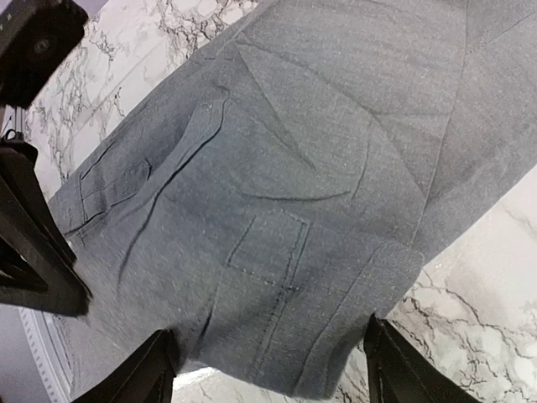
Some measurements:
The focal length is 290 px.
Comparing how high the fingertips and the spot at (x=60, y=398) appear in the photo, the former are higher.
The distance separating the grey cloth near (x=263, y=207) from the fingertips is 9.9 cm.
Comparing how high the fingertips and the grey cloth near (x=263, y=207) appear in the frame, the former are lower.
